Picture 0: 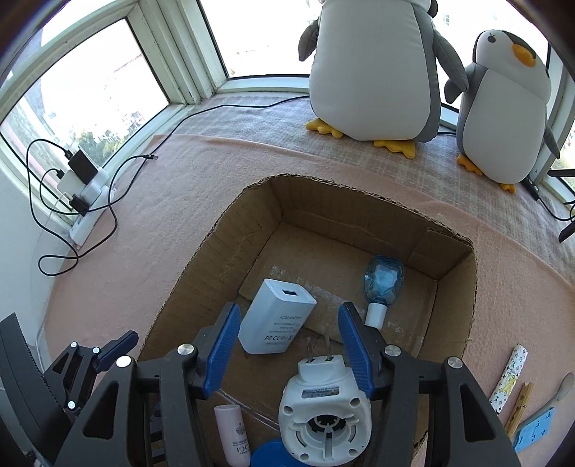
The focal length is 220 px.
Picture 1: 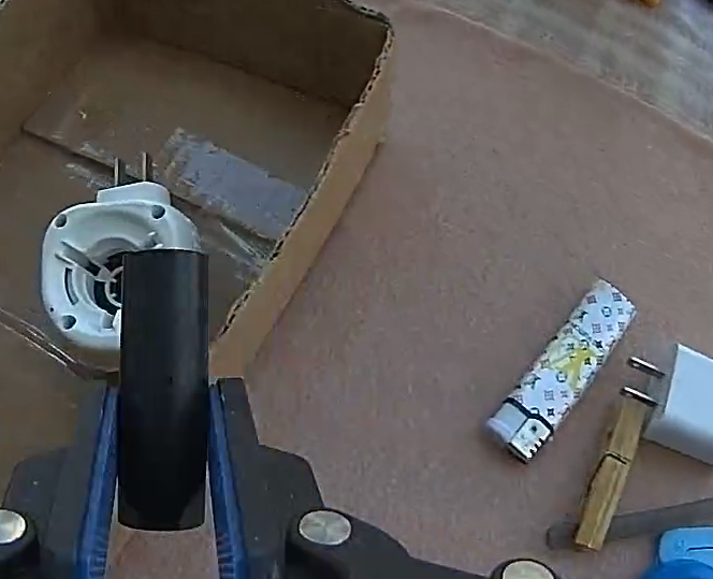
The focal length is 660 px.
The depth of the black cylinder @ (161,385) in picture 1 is 4.4 inches.
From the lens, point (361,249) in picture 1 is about 10.9 inches away.
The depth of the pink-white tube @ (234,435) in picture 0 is 4.5 inches.
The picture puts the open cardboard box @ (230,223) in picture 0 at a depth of 6.3 inches.
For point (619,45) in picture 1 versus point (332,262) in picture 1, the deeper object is point (619,45) in picture 1.
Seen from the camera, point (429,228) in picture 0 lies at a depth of 4.8 inches.
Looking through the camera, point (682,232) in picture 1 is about 11.5 inches away.
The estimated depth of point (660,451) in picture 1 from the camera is 9.8 inches.
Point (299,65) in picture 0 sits 13.0 inches from the camera.
